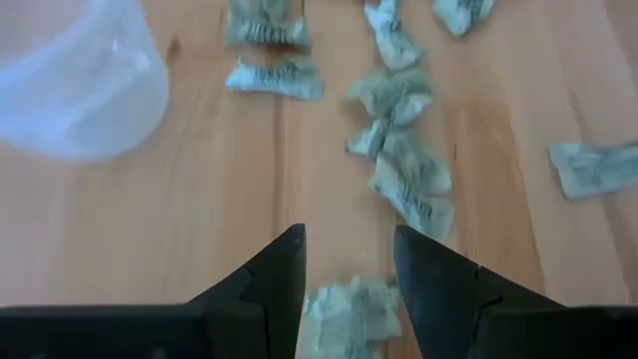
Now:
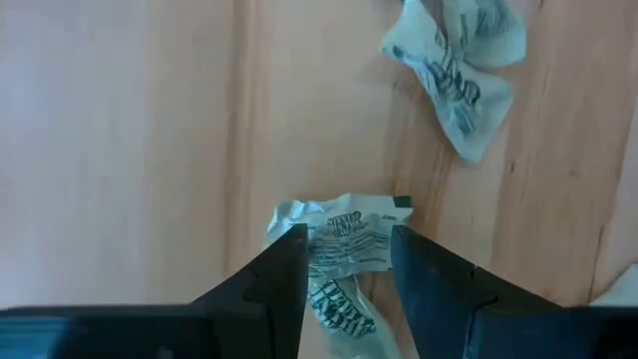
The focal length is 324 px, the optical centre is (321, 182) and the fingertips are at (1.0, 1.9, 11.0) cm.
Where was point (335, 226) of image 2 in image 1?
[352, 302]
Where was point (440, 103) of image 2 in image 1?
[407, 217]
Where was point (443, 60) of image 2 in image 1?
[404, 191]
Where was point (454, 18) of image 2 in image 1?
[406, 170]
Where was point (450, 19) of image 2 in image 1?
[404, 170]
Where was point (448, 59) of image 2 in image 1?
[406, 190]
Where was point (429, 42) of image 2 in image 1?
[394, 181]
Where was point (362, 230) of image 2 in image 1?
[371, 303]
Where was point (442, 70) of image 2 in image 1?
[404, 197]
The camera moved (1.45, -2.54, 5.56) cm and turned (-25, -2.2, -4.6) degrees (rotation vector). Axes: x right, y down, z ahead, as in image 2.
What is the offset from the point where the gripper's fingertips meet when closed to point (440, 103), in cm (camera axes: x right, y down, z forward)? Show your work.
Same point in image 1: (407, 217)
Lens distortion: small
Without the rotation = (407, 217) rotated by (25, 2.2, 4.6) degrees = (428, 79)
Parallax in y = 79 - 103 = -24 px
Pixels from centre = 79 - 182 = -103 px
Depth = (focal length * move down - pixels from centre * move ahead) / parallax = (324 * (-2.54) - (-103) * 5.56) / (-24) = (-822.96 - (-572.68)) / (-24) = -250.28 / (-24) = 10.4 cm
Right of the camera = (x - centre x) * depth / focal length = (440 - 321) * 10.4 / 324 = 3.8 cm
Down from the camera = (y - centre y) * depth / focal length = (103 - 182) * 10.4 / 324 = -2.5 cm
Offset = (right, down, depth) - fingertips = (3.8, -2.5, 10.4) - (1.0, 1.9, 11.0) = (2.8, -4.4, -0.6) cm
Between the fingers? no
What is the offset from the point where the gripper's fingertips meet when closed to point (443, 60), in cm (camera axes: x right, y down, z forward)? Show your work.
Same point in image 1: (404, 191)
Lens distortion: small
Without the rotation = (404, 191) rotated by (25, 2.2, 4.6) degrees = (430, 49)
Parallax in x = 430 - 443 = -13 px
Pixels from centre = 430 - 321 = 109 px
Depth = (focal length * move right - pixels from centre * move ahead) / parallax = (324 * 1.45 - 109 * 5.56) / (-13) = (469.8 - 606.04) / (-13) = -136.24 / (-13) = 10.5 cm
Right of the camera = (x - centre x) * depth / focal length = (443 - 321) * 10.5 / 324 = 4.0 cm
Down from the camera = (y - centre y) * depth / focal length = (60 - 182) * 10.5 / 324 = -4.0 cm
Offset = (right, down, depth) - fingertips = (4.0, -4.0, 10.5) - (1.0, 1.9, 11.0) = (3.0, -5.9, -0.5) cm
Between the fingers? no
